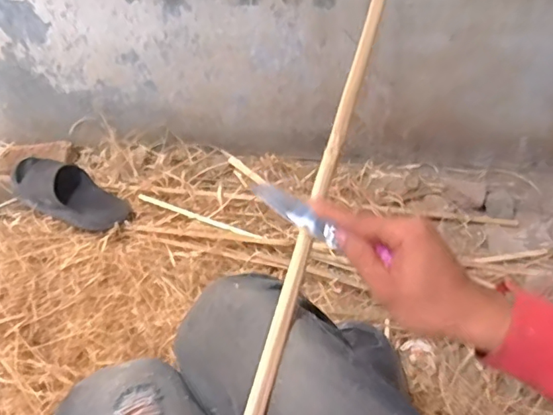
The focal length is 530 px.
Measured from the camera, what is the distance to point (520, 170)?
1111 mm

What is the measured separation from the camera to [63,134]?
1.274 metres

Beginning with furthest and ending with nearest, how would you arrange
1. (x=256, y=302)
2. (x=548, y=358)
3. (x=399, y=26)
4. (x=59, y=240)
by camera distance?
1. (x=59, y=240)
2. (x=399, y=26)
3. (x=256, y=302)
4. (x=548, y=358)

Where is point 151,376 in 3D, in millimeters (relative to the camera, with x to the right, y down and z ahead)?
(-103, 139, 436)

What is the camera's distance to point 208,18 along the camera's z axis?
0.979m

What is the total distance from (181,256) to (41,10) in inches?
21.65

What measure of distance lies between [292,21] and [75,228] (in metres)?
0.604

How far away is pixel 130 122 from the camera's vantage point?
1.211 meters

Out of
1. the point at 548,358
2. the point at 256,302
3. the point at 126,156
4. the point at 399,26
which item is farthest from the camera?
the point at 126,156

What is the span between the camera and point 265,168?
118.6 centimetres

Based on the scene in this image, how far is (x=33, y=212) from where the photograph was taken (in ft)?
3.605

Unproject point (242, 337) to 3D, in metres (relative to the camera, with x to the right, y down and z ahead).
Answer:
(-0.027, 0.103, 0.418)

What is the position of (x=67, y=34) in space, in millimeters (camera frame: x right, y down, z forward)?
(-420, -347, 1060)

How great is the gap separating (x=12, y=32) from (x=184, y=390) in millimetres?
935

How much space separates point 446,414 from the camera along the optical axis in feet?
2.669

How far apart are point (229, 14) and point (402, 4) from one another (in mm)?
308

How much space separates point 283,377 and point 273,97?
2.547 feet

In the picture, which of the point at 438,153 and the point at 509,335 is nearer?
the point at 509,335

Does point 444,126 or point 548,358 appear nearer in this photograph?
point 548,358

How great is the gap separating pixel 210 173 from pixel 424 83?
0.493 metres

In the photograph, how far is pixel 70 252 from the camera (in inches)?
41.91

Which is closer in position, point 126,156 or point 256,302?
point 256,302

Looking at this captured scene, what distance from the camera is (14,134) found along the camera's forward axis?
129.5cm
